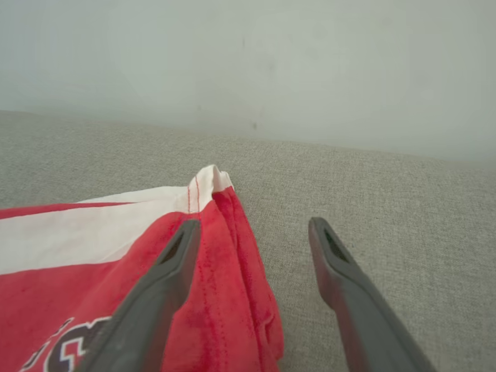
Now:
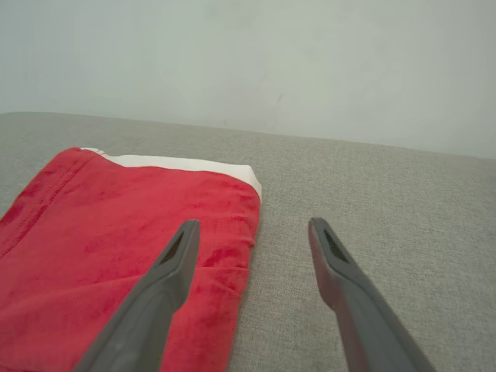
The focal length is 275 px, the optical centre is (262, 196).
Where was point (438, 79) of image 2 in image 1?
[467, 61]
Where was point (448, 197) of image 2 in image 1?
[488, 318]
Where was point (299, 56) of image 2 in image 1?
[262, 24]
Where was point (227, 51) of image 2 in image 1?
[159, 16]
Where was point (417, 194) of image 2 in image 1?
[435, 313]
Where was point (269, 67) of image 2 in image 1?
[221, 40]
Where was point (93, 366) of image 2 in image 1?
on the gripper
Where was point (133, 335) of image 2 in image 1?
on the gripper
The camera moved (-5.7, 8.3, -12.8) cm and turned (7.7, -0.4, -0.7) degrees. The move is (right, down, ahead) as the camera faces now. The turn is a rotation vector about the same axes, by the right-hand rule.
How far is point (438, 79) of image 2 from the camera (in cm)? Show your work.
Same point in image 1: (467, 61)
Lens distortion: too large to triangulate
Estimated depth: about 42.5 cm
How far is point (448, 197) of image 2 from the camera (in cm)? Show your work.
Same point in image 1: (488, 318)
Lens distortion: too large to triangulate
Estimated depth: about 25.8 cm
